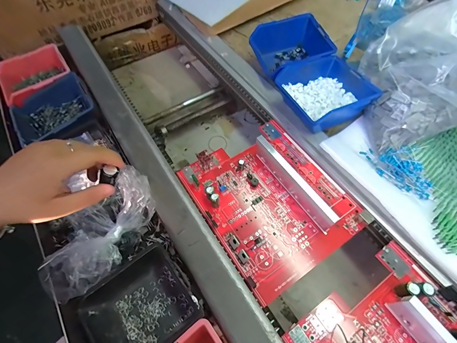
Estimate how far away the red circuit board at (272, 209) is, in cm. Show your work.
Opposite edges: (201, 153), (300, 278)
Physical span ≈ 23.0 cm
Span in the image = √((300 − 201)² + (278 − 153)²) = 159 px
Focal length ≈ 250 px
Depth = focal length × physical span / span in the image = 250 × 23.0 / 159 = 36.2 cm
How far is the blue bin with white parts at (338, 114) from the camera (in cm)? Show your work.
Opposite edges: (298, 62), (349, 120)
Physical span ≈ 13.1 cm
Span in the image = √((349 − 298)² + (120 − 62)²) = 77 px
Depth = focal length × physical span / span in the image = 250 × 13.1 / 77 = 42.5 cm
